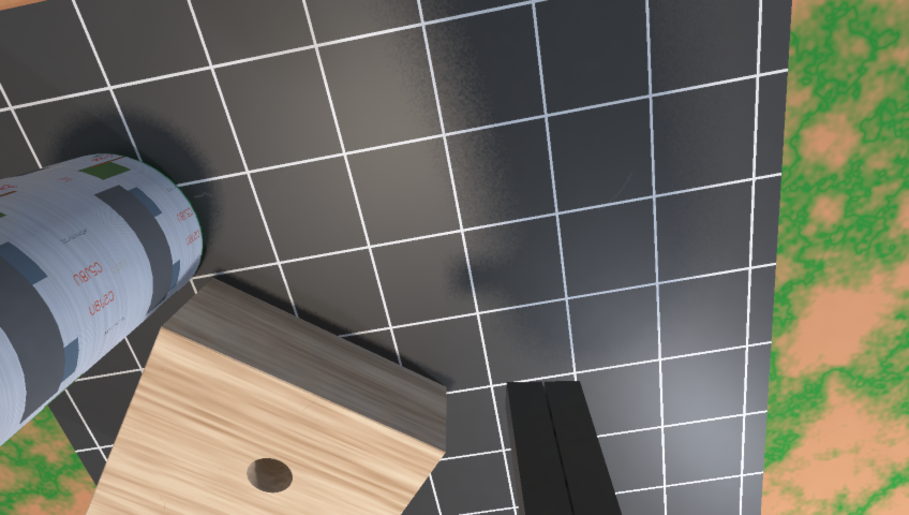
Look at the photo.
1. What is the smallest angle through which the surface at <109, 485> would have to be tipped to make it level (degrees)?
0 deg
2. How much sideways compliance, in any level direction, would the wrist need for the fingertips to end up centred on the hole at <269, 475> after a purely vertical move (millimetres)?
126 mm
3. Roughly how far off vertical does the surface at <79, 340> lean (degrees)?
0 deg
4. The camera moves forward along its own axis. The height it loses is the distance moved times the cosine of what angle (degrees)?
22 deg
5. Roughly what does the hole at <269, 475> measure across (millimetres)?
19 mm
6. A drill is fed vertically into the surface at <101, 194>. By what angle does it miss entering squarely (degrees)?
90 deg
